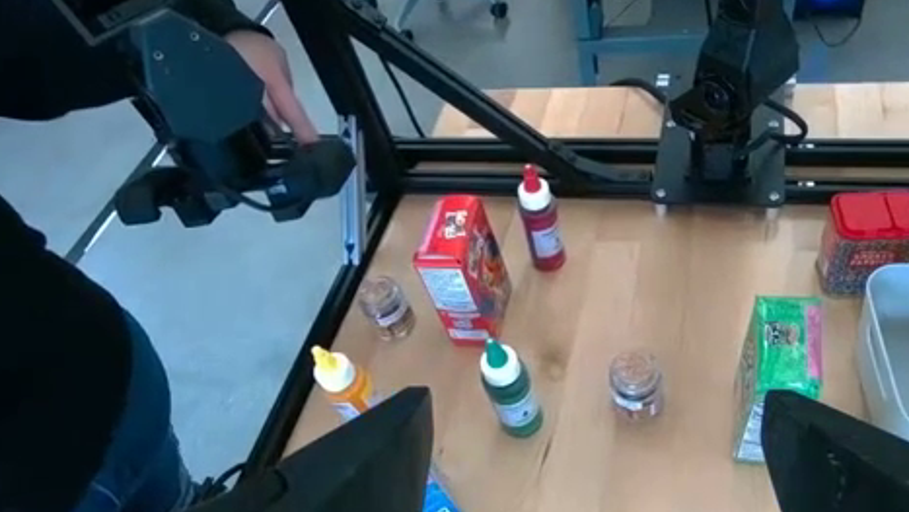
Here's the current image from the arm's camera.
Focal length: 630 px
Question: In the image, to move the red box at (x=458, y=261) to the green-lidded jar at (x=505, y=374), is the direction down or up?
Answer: down

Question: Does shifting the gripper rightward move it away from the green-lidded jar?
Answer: yes

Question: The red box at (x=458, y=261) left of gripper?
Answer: yes

